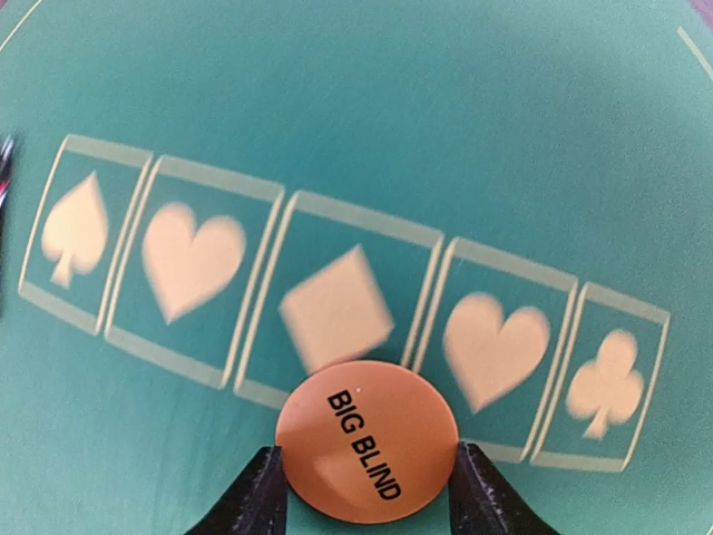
Going straight from the surface at column 634, row 369 to the surface at column 400, row 213 covers 10 centimetres.
The camera's distance to the surface at column 637, row 128 comes out to 11 centimetres.
From the viewpoint of this photo, the surface at column 78, row 522 is 9 centimetres away.
The straight-line distance between the surface at column 78, row 522 and the surface at column 657, row 288 is 23 centimetres.
The surface at column 634, row 369 appears at a camera distance of 10 centimetres.
